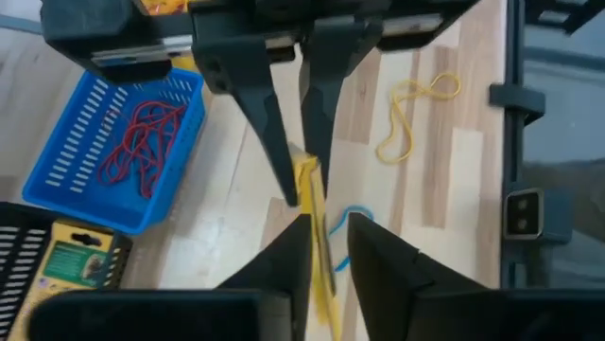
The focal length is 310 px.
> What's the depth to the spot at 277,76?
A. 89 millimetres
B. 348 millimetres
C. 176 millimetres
B
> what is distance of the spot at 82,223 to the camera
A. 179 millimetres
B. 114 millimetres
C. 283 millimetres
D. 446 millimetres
C
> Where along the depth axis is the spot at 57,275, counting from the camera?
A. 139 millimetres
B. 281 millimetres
B
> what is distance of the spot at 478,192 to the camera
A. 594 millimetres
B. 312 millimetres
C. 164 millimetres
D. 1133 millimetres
B
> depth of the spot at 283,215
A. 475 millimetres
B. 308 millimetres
B
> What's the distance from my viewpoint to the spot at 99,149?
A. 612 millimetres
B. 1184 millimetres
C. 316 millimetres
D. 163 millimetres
C
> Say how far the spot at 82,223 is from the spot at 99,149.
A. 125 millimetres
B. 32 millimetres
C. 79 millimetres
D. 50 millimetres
C
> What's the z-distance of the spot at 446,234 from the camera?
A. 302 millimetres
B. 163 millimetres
A
